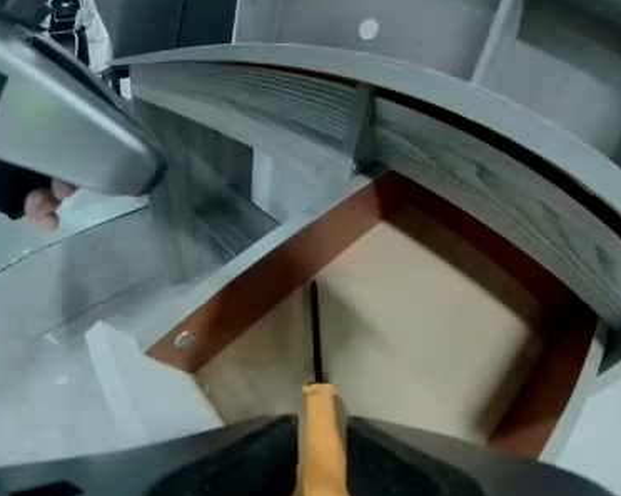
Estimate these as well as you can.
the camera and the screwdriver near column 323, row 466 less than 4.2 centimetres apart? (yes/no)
no

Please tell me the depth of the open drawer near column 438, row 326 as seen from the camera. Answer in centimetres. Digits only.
16.1

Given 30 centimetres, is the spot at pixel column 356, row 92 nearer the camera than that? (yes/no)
yes

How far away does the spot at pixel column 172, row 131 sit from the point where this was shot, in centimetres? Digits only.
60.7

